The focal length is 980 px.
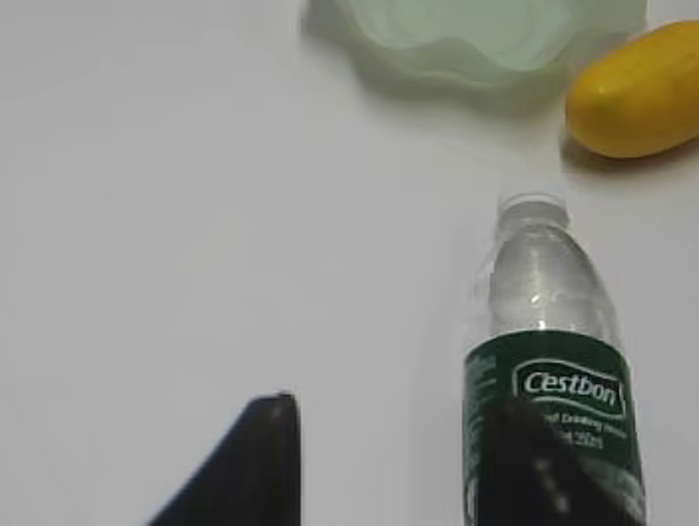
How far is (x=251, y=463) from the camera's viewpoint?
9.9 centimetres

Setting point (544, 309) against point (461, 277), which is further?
point (461, 277)

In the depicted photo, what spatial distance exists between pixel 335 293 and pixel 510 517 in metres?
0.345

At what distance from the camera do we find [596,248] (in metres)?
0.471

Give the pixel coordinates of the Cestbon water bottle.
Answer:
[550, 363]

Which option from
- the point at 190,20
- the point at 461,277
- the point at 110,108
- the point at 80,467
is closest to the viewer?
the point at 80,467

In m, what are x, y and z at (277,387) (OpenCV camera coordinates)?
(-0.029, 0.051, 0.408)

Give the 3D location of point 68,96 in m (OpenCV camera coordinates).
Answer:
(-0.147, -0.087, 0.514)

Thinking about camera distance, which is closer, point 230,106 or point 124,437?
point 124,437

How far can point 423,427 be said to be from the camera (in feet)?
1.313

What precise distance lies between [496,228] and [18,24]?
0.293 metres

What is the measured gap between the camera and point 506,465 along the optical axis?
100mm

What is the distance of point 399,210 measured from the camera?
47.8cm

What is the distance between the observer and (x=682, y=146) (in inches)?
20.56

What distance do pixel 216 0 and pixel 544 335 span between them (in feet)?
1.035

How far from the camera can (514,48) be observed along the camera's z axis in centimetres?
56.8

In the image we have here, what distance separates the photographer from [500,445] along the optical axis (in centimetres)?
10.4
